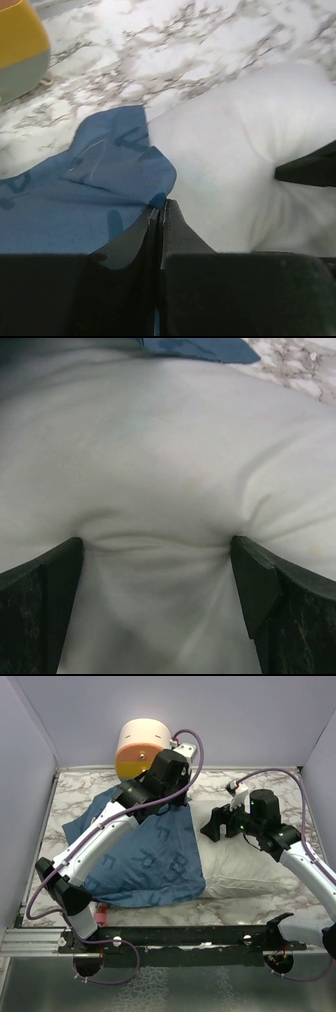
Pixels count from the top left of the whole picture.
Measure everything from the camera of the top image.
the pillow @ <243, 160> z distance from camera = 26.5 cm.
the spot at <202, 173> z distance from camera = 25.8 cm.
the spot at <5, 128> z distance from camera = 46.3 cm.
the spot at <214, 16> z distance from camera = 52.4 cm.
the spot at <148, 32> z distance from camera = 50.9 cm.
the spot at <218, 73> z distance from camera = 50.5 cm.
